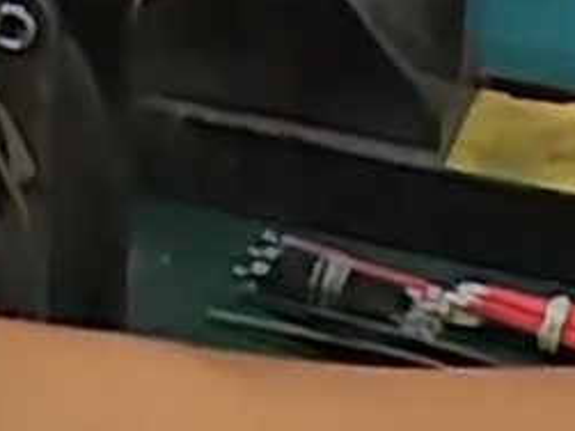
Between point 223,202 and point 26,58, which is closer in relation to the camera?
point 26,58

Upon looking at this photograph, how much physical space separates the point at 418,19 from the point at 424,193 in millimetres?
46

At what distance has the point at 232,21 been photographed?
47.6 centimetres

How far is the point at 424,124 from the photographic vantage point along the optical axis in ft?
1.538

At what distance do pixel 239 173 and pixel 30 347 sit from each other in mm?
192

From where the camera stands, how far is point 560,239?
46.6 cm

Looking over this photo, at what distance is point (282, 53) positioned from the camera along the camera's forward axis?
0.470 metres

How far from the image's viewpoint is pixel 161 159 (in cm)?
48.9

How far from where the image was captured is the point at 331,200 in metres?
0.482

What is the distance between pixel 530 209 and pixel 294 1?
3.25 inches

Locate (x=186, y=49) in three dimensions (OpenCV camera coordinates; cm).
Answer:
(-2.7, -4.5, 48.1)

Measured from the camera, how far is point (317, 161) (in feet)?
1.569

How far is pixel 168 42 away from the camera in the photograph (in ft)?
1.579

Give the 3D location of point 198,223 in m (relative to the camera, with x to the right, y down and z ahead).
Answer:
(-0.025, 0.002, 0.485)

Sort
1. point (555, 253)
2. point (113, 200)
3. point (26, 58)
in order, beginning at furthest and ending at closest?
point (555, 253), point (113, 200), point (26, 58)

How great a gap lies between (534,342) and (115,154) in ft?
0.443

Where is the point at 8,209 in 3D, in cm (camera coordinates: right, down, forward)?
(-5.2, -0.1, 32.7)

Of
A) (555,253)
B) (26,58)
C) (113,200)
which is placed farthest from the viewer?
(555,253)

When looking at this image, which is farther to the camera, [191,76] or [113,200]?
[191,76]

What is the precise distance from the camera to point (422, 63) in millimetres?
473

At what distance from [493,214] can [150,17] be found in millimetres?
108

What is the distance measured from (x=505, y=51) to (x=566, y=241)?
8.9cm
